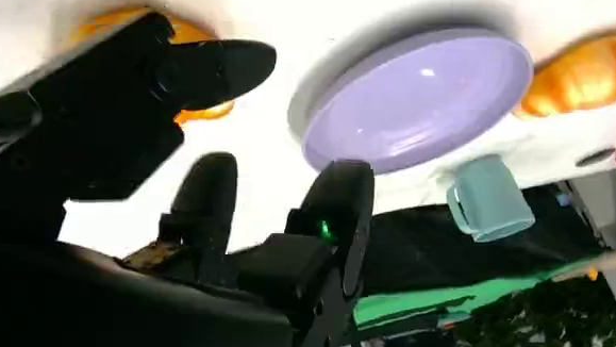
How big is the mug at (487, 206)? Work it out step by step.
True size ≈ 11.3 cm
Edge pixels: (466, 163), (503, 237)
Size in pixels = √((503 - 466)² + (237 - 163)²) = 83 px
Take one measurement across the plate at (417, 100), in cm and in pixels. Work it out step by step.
True size ≈ 18.3 cm
Edge pixels: (303, 141), (529, 60)
Size in pixels = √((529 - 303)² + (141 - 60)²) = 240 px
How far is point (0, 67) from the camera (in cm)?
23.6
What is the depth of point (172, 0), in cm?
22.1
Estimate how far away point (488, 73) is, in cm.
34.1
